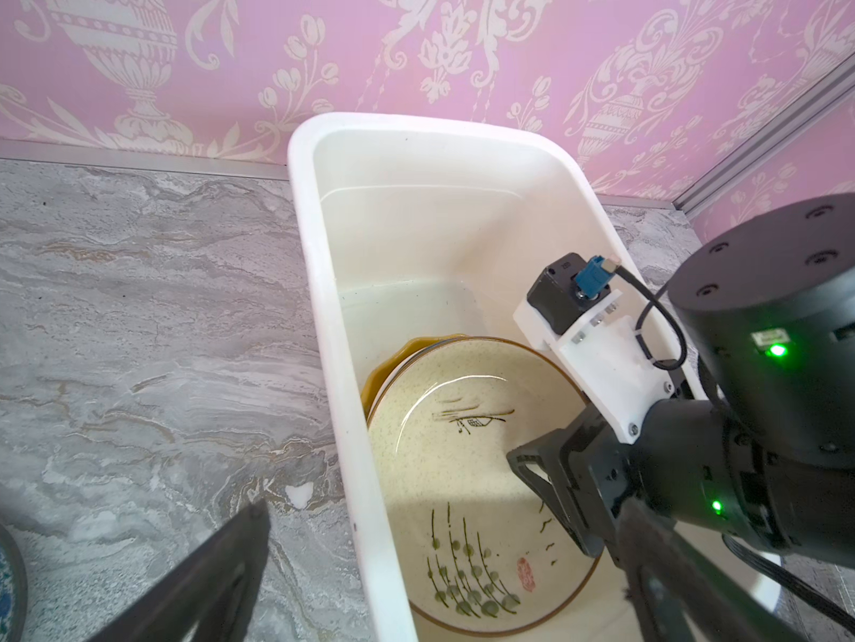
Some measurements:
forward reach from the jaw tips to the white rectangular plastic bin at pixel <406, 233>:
28 centimetres
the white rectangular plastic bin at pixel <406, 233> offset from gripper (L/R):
3 centimetres left
